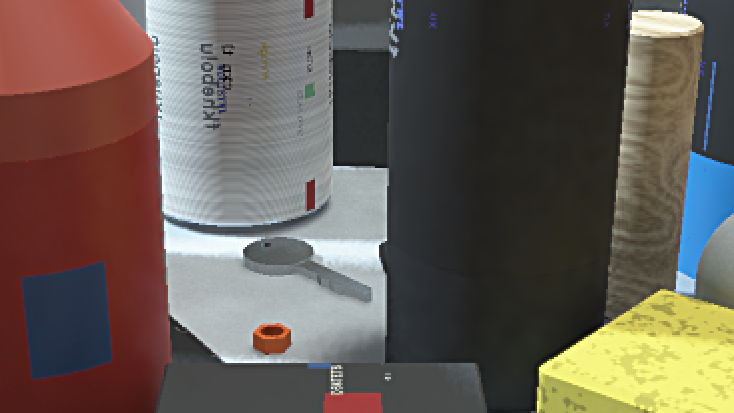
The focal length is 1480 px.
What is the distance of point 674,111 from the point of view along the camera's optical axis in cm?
41.4

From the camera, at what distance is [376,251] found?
48.7 centimetres

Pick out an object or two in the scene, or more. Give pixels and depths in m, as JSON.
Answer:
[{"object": "cylinder", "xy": [652, 157], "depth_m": 0.418}, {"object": "bottle", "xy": [11, 195], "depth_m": 0.312}]

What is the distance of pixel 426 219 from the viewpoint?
0.375 meters

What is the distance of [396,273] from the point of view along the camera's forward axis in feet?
1.284

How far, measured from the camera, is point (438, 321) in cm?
38.2

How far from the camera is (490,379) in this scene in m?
0.382

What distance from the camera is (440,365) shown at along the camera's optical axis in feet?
1.151

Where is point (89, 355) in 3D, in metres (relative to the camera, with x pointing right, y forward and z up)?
(-0.063, 0.332, -0.034)

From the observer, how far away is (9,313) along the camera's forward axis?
322 mm
